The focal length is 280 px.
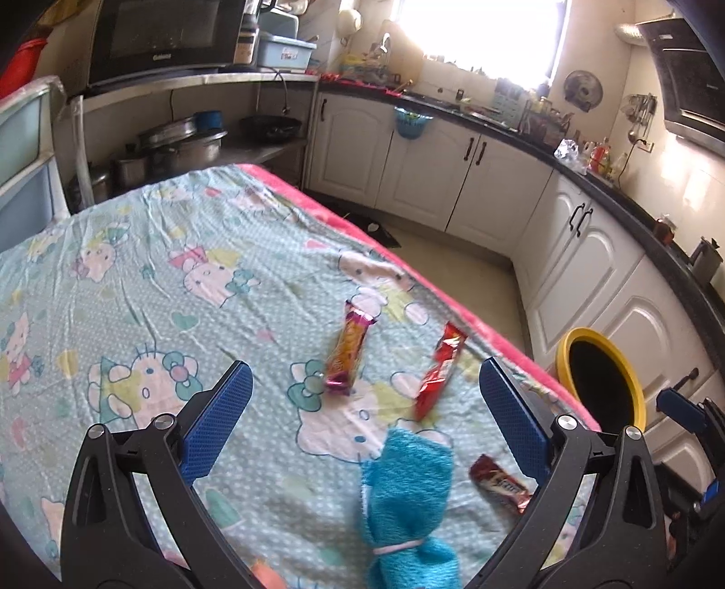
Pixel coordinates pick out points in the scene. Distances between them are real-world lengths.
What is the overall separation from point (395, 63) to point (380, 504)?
196.3cm

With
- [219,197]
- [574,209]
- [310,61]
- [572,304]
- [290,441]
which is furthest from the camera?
[310,61]

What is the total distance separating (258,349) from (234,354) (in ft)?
0.073

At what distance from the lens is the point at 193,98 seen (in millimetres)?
843

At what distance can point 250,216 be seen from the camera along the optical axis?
37.5cm

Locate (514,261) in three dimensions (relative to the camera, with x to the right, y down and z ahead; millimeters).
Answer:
(843, -153, 1385)

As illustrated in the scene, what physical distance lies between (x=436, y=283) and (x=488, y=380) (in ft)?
4.076

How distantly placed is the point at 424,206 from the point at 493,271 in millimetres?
538

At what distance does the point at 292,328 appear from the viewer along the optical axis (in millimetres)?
251

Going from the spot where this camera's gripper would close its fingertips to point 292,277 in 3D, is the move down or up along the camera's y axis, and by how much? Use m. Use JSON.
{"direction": "up", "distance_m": 0.047}

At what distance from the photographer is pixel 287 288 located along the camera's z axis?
0.939 feet

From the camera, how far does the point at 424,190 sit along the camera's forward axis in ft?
4.496

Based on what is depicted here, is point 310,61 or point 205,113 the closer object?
point 205,113

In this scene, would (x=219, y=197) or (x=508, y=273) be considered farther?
(x=508, y=273)

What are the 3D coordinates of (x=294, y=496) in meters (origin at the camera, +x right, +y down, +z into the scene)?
(-0.045, 0.140, 0.146)

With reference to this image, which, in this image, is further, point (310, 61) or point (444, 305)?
point (310, 61)

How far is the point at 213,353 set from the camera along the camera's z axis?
0.212m

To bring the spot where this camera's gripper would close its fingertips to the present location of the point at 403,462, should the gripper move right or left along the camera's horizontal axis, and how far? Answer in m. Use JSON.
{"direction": "right", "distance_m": 0.025}

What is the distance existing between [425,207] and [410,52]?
107.2cm

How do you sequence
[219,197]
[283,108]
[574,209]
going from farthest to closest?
1. [283,108]
2. [574,209]
3. [219,197]

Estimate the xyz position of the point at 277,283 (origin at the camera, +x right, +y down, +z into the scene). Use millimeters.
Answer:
(-90, -5, 288)

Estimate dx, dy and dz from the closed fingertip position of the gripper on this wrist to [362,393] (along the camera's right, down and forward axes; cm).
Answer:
(0.0, 5.2, 8.9)

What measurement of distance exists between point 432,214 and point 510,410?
147.5cm

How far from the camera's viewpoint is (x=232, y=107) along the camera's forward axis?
109.7 cm

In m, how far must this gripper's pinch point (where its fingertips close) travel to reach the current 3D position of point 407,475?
0.078

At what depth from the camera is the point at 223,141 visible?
107.7 centimetres

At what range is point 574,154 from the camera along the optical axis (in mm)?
1008
